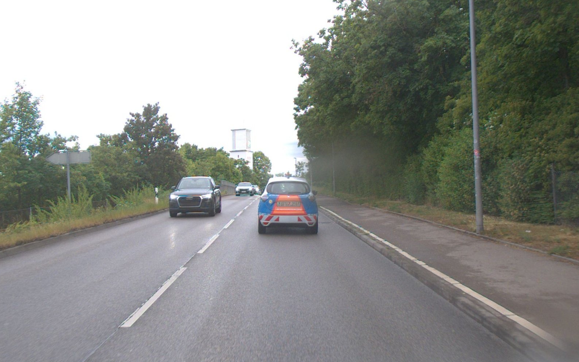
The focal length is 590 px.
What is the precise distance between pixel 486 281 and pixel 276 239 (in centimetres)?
803

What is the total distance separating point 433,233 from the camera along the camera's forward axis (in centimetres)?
1452

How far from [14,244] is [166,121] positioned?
1136 inches

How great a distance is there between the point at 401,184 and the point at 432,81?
7.91m

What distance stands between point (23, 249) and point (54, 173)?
60.2ft

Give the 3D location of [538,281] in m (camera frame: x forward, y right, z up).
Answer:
(7.85, 3.33, -1.28)

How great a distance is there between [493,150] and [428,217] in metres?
2.79

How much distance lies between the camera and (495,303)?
674 cm

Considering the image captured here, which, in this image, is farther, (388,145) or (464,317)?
(388,145)

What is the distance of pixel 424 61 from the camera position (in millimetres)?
23991

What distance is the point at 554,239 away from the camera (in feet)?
36.5

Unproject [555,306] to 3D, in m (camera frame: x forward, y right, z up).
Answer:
(6.47, 2.93, -1.31)

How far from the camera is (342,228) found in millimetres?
18217

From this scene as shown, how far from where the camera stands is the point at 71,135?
31.2 metres

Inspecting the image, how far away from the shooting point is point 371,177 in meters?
38.6

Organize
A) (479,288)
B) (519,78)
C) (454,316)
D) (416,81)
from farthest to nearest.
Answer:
(416,81) > (519,78) > (479,288) > (454,316)

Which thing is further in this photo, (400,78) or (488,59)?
(400,78)

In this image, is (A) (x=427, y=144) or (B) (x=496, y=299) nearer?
(B) (x=496, y=299)

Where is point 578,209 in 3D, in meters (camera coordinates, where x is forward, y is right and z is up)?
(12.78, 6.31, -0.59)

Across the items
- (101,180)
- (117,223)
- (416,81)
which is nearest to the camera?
(117,223)

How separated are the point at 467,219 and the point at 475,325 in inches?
407

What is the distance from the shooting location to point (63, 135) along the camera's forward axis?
103 ft

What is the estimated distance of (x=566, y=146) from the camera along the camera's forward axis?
13.7 m
